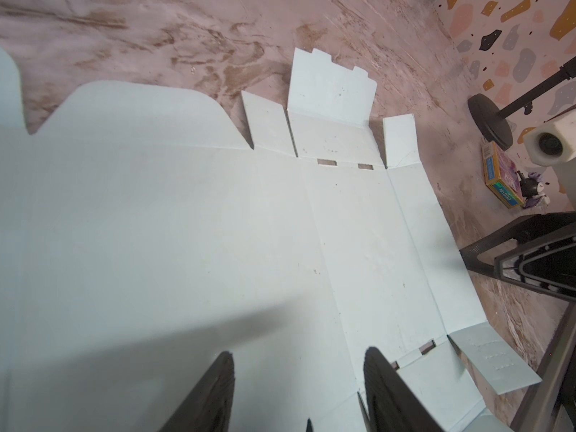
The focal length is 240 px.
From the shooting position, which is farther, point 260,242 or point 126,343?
point 260,242

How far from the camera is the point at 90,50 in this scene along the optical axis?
14.2cm

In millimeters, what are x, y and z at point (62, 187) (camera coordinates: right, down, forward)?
(-98, -12, 111)

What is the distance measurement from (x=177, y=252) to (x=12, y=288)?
2.17 inches

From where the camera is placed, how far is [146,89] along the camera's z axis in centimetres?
14.8

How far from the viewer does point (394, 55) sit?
1.173ft

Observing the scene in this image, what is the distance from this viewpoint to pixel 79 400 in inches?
3.45

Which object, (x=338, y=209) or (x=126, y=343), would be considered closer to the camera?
(x=126, y=343)

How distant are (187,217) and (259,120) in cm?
8.9

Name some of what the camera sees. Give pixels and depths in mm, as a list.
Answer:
- sheet (219, 224): 137 mm

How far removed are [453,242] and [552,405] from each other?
0.594 feet

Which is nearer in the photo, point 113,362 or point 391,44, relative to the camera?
point 113,362

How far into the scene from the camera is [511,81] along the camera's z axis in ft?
1.795

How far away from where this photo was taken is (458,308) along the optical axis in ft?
0.662

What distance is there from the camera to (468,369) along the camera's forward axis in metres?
0.187

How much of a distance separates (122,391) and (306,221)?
0.395ft

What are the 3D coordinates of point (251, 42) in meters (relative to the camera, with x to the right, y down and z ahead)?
(-0.029, -0.134, 0.210)

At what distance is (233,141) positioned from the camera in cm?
16.2
